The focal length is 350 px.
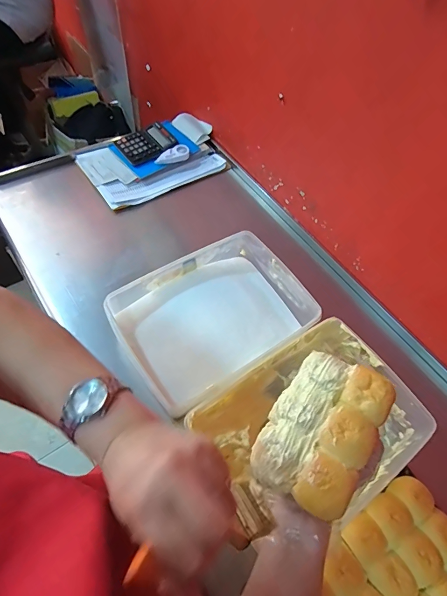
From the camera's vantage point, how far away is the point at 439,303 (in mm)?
675

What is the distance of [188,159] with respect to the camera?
935 mm

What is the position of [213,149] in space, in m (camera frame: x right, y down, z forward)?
(-0.028, -0.416, 0.991)

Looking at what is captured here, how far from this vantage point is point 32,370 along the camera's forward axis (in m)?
0.290

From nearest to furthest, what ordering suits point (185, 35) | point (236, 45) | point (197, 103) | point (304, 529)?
point (304, 529)
point (236, 45)
point (185, 35)
point (197, 103)

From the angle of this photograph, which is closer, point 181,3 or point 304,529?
point 304,529

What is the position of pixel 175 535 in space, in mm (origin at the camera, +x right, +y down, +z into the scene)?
(-28, 137, 204)

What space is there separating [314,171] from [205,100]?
1.366 feet

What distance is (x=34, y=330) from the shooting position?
30.5 cm

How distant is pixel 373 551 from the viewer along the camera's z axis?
0.499 meters

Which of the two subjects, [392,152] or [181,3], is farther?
[181,3]

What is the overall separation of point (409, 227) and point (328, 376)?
41.0 centimetres

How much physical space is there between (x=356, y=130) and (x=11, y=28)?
1125mm

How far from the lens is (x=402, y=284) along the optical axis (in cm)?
71.4

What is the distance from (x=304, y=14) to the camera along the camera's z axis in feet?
2.044

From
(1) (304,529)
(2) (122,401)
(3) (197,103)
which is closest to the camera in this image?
(2) (122,401)

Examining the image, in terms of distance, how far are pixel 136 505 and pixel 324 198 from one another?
71.6cm

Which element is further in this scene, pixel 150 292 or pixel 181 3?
pixel 181 3

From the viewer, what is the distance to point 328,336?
2.276ft

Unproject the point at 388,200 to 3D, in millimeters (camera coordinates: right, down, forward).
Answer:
(311, -184, 667)

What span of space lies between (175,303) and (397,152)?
48.4 cm

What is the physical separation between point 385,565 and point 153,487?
1.517 feet

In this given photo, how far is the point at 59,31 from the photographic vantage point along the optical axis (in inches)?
57.11
